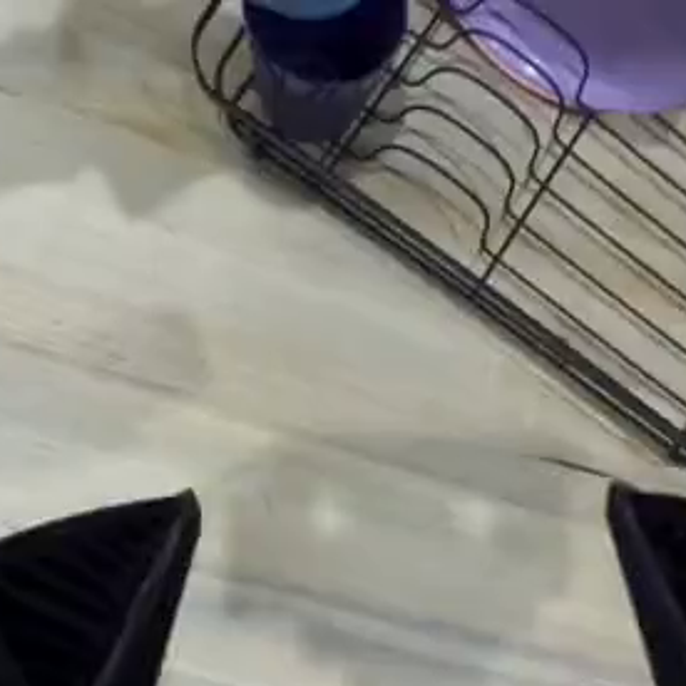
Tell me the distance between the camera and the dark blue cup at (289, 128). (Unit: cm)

In camera coordinates, the dark blue cup at (289, 128) has a depth of 48.7 centimetres.

